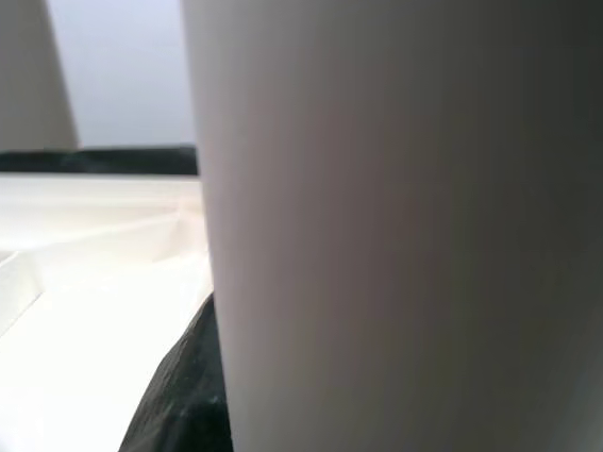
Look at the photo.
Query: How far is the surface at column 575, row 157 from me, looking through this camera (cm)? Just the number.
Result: 4.2
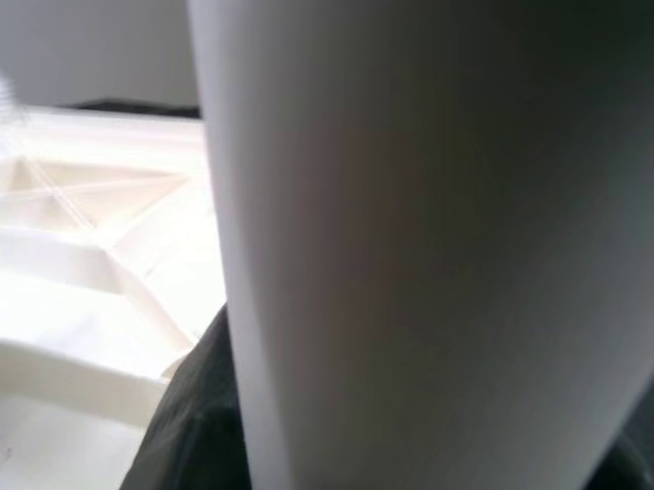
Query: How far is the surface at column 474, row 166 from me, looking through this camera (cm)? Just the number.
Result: 3.7
